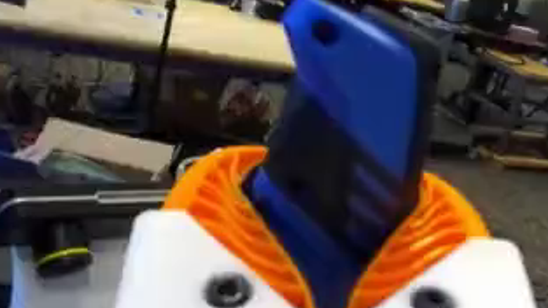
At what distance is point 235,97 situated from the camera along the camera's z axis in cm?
266.2

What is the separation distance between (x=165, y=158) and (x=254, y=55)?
1.16 metres

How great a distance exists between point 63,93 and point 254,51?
915 millimetres

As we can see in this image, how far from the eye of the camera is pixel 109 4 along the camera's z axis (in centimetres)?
244.9

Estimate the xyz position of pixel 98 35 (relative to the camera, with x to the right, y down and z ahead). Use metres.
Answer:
(-0.550, -0.375, 2.043)

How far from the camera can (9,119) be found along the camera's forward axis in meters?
2.46

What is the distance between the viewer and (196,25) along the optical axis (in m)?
2.58

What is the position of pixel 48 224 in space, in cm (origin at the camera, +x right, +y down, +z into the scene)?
(-8.5, 2.6, 25.1)

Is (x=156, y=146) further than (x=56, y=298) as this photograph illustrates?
Yes

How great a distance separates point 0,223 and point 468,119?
15.119 ft

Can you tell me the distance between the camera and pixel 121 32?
2105mm

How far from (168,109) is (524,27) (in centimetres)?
334.9

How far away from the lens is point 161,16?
248.4cm

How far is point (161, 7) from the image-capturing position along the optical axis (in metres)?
2.63

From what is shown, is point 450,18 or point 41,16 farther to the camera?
point 450,18

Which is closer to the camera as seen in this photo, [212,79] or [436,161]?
[212,79]

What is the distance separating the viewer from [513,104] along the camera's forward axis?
4324 millimetres

